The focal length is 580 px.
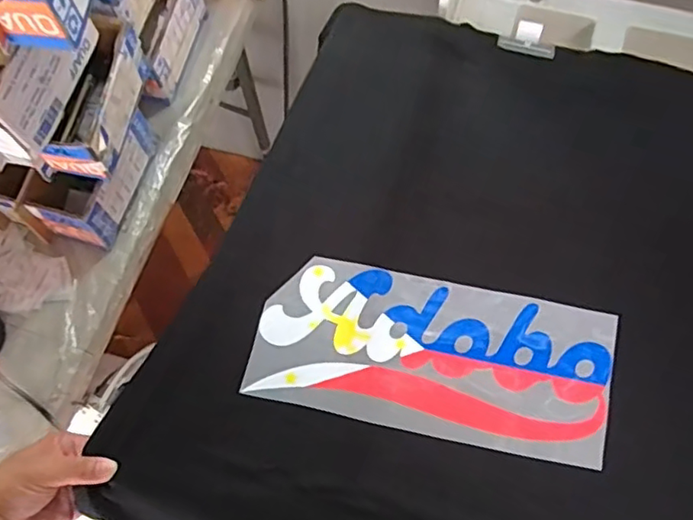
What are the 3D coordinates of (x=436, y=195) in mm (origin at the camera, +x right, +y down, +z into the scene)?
(85, -57, 561)

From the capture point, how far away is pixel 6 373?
0.64 m

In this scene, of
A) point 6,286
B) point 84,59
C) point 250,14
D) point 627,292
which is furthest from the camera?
point 250,14

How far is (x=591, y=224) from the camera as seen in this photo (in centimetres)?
56.0

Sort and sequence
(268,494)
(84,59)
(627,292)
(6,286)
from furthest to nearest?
(6,286)
(84,59)
(627,292)
(268,494)

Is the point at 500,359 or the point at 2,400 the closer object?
the point at 500,359

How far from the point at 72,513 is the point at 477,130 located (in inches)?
20.71

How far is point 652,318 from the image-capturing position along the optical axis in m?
0.51

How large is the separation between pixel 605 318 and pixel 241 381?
1.059 ft

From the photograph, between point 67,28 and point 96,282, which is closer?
point 67,28

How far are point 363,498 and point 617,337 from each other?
25.8 cm

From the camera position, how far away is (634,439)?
1.519ft

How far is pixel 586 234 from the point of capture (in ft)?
1.82

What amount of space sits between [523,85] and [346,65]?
0.605 ft

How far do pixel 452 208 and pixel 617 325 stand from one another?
17.8 cm

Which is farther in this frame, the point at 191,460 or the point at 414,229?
the point at 414,229

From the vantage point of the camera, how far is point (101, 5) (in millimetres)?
630

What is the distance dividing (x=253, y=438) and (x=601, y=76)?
51.1 centimetres

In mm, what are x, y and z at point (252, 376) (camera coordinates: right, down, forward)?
(-82, 104, 501)

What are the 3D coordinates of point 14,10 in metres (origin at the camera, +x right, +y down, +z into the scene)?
(-0.258, -0.190, 0.476)

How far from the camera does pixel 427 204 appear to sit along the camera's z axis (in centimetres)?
55.7

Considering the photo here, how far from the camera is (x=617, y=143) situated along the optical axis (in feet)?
1.98

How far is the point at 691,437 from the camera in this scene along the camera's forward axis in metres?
0.46
